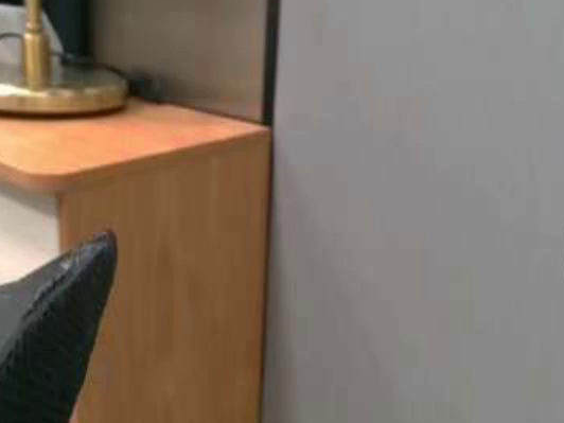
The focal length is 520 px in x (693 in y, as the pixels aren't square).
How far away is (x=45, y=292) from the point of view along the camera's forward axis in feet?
0.310

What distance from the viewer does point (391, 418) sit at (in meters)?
0.674

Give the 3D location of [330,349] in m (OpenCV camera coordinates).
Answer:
(0.066, 0.144, 0.714)

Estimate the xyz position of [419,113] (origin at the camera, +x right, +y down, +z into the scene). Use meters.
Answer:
(0.155, -0.083, 0.584)

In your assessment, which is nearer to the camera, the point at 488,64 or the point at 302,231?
the point at 488,64

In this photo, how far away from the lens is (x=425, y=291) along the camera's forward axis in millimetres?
616

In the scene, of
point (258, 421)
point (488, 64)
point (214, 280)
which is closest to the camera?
point (488, 64)

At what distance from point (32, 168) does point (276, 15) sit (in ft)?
1.139

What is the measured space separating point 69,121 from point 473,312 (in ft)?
1.664

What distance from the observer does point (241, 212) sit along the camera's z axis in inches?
26.63

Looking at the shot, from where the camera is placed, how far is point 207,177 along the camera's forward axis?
60.8 centimetres

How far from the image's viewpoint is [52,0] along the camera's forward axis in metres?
0.858

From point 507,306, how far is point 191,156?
1.222 feet

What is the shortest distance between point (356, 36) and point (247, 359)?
1.230 feet

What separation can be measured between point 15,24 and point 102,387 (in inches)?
19.63

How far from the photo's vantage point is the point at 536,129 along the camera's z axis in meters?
0.515

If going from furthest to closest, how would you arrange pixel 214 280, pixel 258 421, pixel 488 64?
1. pixel 258 421
2. pixel 214 280
3. pixel 488 64

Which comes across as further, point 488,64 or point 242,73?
point 242,73

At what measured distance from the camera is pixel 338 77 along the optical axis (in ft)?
2.089

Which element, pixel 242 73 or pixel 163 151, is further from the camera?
pixel 242 73

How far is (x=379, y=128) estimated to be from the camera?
0.616 metres

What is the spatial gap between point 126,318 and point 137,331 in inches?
0.88

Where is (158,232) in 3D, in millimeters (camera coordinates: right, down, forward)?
(-132, 17, 552)
